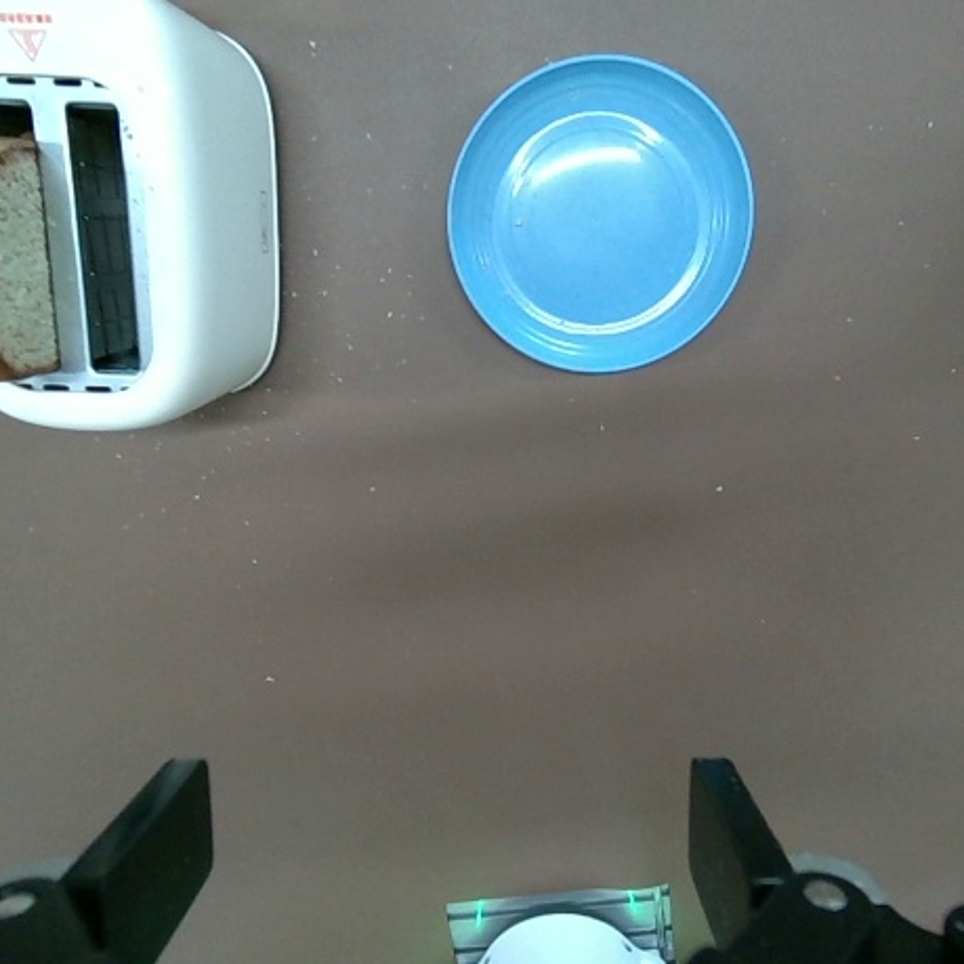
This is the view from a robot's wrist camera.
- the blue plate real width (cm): 20
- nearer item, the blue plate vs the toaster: toaster
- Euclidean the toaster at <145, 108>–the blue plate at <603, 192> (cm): 28
